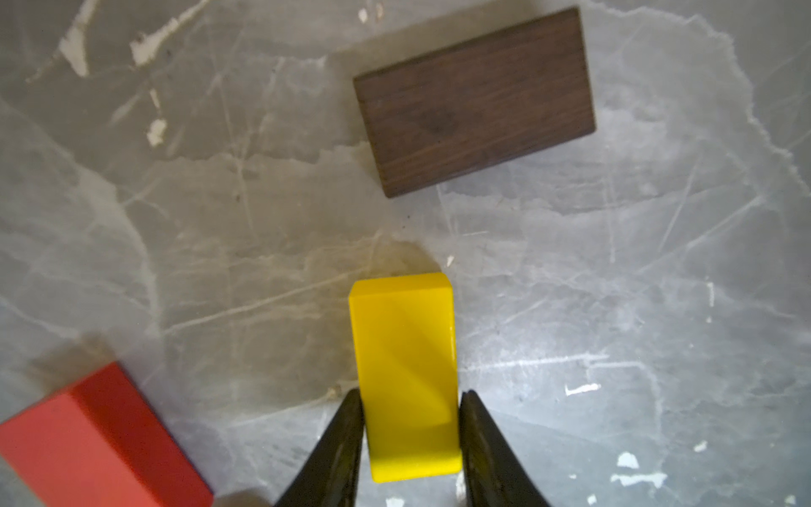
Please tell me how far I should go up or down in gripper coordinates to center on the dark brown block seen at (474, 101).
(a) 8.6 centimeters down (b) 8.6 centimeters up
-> (b) 8.6 centimeters up
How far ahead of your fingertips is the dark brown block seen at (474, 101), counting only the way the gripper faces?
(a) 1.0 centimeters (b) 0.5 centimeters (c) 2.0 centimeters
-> (c) 2.0 centimeters
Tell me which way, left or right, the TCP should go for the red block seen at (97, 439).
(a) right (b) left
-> (b) left
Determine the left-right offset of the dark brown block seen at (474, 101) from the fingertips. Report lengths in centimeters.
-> 1.7 centimeters right
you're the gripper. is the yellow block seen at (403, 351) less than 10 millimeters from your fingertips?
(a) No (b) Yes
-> (a) No
